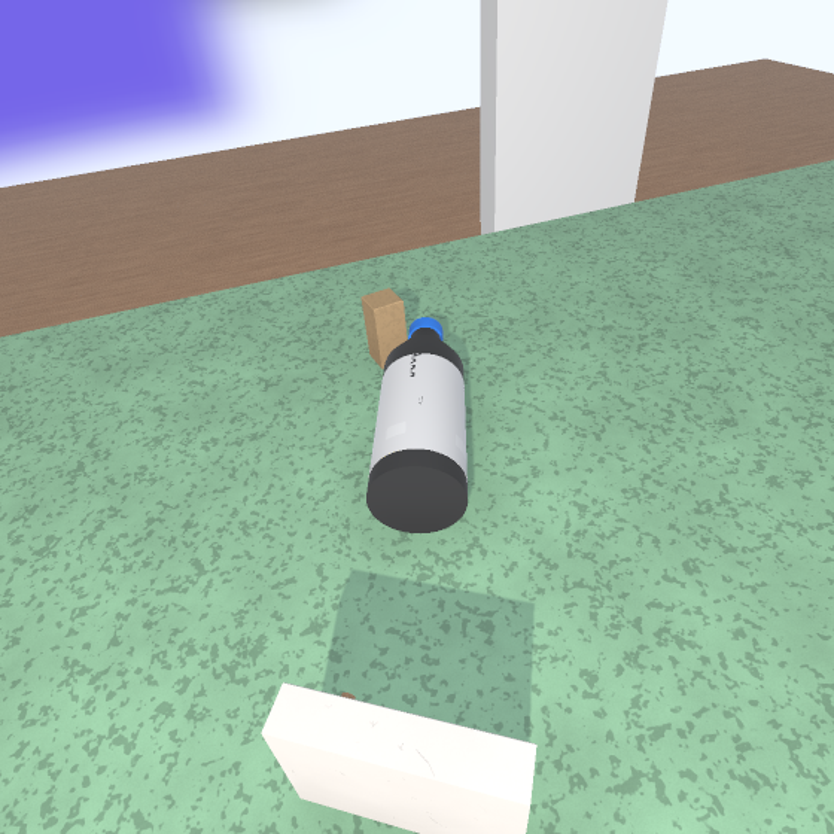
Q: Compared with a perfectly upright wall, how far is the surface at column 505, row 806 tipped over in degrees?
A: 1 deg
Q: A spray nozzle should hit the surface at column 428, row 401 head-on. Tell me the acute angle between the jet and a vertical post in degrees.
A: 14 deg
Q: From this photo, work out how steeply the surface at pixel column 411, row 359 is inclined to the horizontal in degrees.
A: 11 deg
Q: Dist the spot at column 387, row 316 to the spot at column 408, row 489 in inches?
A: 7.6in
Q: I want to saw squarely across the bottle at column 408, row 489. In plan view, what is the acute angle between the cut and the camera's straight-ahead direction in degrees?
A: 88 deg
